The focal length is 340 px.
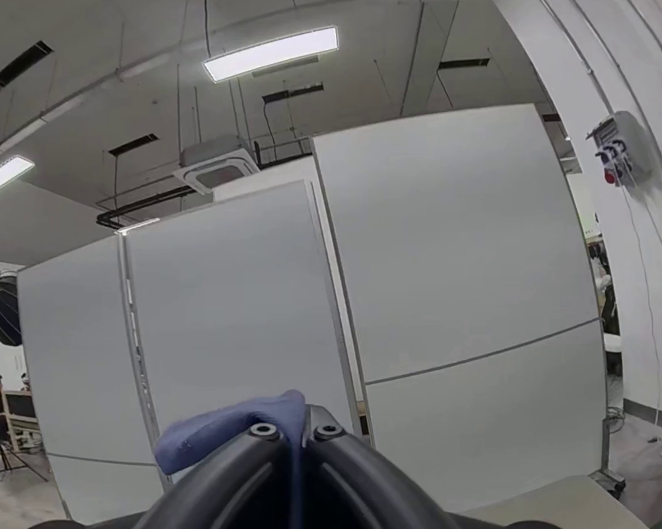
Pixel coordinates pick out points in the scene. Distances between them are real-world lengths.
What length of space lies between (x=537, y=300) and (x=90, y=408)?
2.299 m

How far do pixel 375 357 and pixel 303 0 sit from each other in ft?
15.521

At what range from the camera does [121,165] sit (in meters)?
6.808

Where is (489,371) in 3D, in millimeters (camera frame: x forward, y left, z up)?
(1325, -685, -451)

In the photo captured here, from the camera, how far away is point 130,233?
5.037 feet

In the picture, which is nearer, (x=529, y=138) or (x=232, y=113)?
(x=529, y=138)

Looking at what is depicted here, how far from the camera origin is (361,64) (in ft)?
19.399

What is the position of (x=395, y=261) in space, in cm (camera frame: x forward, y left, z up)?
(141.2, -26.8, 1.4)

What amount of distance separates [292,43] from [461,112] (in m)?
1.894

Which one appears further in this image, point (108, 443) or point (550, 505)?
point (108, 443)

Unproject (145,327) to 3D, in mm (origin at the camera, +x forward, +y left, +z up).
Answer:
(1470, 895, -308)

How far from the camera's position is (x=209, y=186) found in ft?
15.545

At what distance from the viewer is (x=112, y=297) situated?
149.3 cm

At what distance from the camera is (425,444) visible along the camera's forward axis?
1.301m

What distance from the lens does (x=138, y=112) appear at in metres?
5.390

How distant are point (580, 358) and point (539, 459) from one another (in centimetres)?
50.4

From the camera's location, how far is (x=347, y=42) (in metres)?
5.230

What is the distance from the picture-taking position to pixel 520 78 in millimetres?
6739

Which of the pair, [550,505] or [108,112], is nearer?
[550,505]

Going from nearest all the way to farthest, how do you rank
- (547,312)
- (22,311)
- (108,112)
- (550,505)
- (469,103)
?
(550,505)
(547,312)
(22,311)
(108,112)
(469,103)

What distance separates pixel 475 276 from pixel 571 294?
51.1cm

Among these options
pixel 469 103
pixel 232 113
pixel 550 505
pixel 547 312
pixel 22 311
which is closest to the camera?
pixel 550 505

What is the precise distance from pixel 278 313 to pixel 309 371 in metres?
0.279
